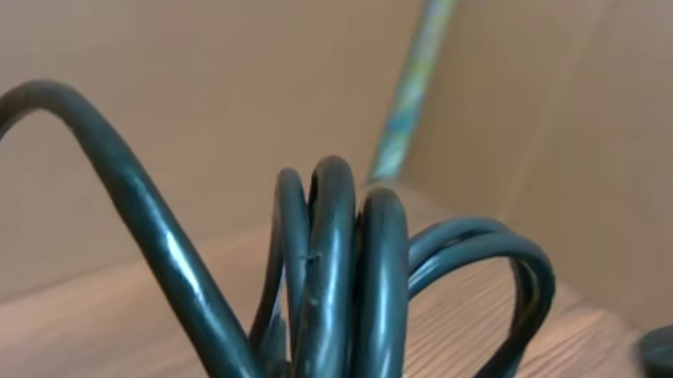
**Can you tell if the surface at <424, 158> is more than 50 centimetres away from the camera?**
yes

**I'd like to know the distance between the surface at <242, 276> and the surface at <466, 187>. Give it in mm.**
412 millimetres

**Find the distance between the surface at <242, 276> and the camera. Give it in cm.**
64.6 centimetres

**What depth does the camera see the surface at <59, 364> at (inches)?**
18.9 inches

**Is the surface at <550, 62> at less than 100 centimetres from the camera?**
yes

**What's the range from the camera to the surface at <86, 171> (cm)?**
52.9 centimetres

